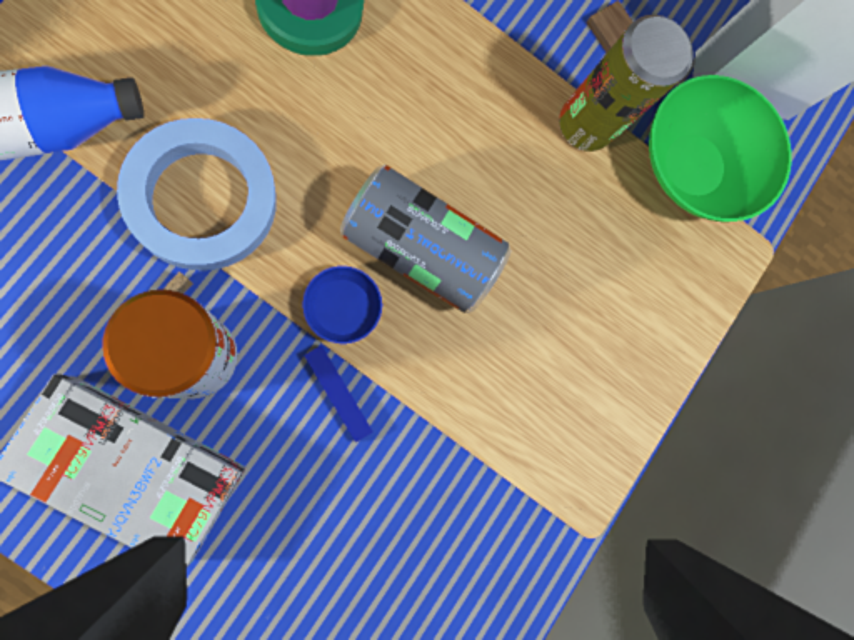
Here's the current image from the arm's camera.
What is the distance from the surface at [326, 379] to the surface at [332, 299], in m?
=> 0.065m
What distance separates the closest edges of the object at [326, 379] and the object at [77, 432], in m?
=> 0.081m
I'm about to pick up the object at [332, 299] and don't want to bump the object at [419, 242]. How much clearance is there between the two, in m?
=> 0.015m
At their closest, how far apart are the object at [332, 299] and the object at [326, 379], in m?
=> 0.006m
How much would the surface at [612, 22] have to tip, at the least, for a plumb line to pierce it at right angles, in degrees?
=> 0°
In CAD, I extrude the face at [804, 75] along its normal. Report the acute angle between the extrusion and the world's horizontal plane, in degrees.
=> 0°
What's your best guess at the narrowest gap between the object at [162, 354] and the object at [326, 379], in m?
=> 0.051m
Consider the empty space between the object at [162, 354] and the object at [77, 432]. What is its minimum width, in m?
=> 0.022m
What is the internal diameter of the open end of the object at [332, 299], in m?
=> 0.059m
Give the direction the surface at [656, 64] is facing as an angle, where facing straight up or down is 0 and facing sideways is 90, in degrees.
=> 0°
